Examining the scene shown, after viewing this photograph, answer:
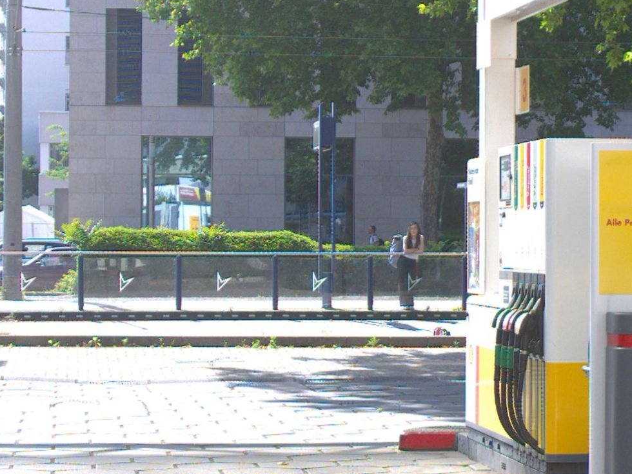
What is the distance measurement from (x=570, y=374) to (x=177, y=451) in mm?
3802

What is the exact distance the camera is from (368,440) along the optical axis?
15566 millimetres

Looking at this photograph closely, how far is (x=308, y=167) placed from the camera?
77870mm

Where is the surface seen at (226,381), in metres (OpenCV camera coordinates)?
(-0.92, 1.48, 22.69)

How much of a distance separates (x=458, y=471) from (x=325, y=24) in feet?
164

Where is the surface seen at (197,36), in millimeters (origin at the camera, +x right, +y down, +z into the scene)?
(-4157, -6977, 77317)

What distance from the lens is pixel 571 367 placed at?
1176cm

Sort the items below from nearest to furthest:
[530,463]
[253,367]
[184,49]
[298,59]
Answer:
1. [530,463]
2. [253,367]
3. [298,59]
4. [184,49]

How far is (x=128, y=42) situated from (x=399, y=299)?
116ft

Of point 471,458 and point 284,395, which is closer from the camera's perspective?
point 471,458

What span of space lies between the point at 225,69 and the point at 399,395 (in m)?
57.5

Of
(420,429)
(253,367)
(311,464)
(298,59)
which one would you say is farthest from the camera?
(298,59)

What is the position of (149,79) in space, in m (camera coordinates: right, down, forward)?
(-5.82, -5.47, 77.32)

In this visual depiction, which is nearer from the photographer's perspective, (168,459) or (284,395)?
(168,459)

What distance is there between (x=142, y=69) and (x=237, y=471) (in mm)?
64568

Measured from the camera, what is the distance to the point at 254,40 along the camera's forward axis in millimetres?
63238

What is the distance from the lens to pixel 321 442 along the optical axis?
50.7 feet

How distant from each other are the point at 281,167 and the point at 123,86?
6188mm

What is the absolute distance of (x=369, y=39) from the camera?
6332cm

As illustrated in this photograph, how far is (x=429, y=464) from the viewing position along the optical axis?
13807 mm

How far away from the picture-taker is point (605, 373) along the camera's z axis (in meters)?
11.0

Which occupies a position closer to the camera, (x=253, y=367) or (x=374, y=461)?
(x=374, y=461)

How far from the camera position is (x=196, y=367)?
24.0m
